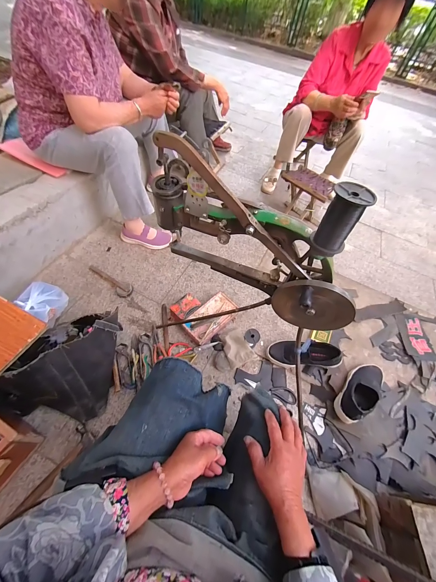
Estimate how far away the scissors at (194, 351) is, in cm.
95.0
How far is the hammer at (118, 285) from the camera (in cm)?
113.8
